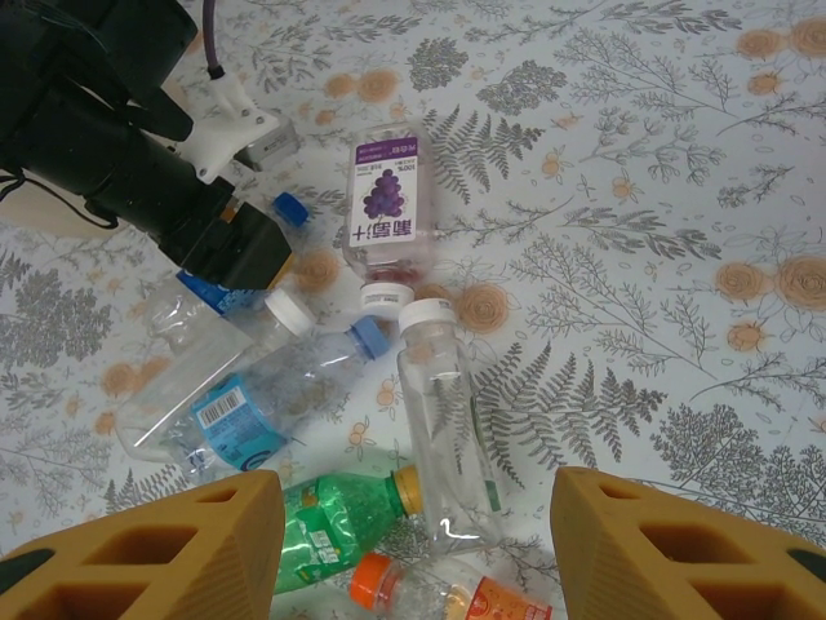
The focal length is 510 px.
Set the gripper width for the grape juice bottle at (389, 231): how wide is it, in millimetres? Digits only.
67
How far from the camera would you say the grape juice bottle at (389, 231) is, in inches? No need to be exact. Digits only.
15
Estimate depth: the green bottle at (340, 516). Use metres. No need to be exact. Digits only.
0.31
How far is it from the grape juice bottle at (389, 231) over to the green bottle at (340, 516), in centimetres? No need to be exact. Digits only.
20
